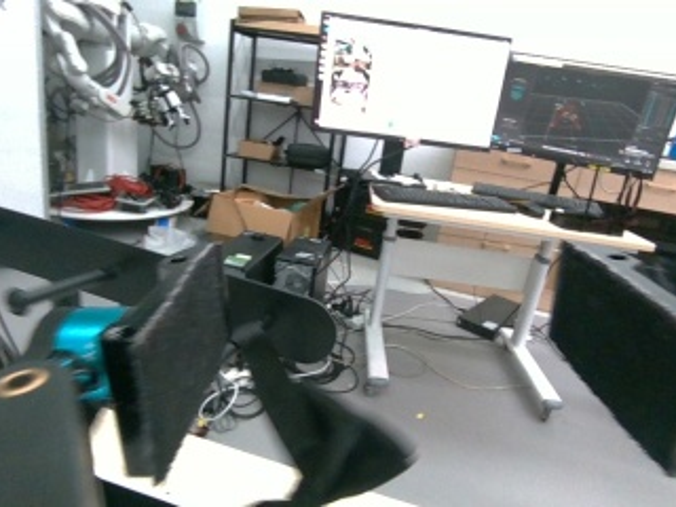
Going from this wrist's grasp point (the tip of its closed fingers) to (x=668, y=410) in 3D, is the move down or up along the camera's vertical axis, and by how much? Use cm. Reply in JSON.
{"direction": "down", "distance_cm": 1.8}

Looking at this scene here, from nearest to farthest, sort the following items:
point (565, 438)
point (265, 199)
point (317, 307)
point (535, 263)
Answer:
point (317, 307) < point (565, 438) < point (535, 263) < point (265, 199)

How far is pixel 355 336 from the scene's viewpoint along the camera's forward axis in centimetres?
182.3

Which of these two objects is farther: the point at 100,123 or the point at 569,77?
the point at 100,123

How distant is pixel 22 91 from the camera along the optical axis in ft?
6.06

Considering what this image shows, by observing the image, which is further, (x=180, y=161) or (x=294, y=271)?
(x=180, y=161)

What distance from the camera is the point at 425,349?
5.970 feet

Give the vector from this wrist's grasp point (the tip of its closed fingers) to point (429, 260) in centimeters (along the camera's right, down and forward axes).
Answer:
(33.4, 2.1, 160.6)

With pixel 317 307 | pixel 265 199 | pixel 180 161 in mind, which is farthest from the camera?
pixel 180 161

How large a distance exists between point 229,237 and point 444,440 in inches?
64.85

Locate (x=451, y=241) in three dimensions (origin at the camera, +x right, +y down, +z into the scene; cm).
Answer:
(55.5, -5.7, 225.1)

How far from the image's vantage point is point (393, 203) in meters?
1.26

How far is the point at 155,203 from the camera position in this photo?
2679 millimetres

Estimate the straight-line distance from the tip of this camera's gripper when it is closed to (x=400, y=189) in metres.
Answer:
1.28

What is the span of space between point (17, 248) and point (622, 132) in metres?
1.68

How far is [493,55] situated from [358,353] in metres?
1.12

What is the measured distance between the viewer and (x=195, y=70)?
9.902 ft

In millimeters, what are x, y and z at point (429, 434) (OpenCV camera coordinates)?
(270, 530, 1343)

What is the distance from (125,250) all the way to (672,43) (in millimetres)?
3021

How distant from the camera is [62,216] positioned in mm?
2345

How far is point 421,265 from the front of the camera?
1.72m

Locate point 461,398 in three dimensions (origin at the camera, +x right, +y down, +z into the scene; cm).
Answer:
(41.6, 48.7, 154.0)

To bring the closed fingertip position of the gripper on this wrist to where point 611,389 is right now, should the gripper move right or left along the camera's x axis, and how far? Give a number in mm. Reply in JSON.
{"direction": "right", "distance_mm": 41}

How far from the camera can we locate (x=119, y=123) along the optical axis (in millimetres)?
2623

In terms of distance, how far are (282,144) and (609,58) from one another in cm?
196.9

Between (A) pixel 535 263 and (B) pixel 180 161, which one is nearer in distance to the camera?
(A) pixel 535 263

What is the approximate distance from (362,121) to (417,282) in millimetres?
1237
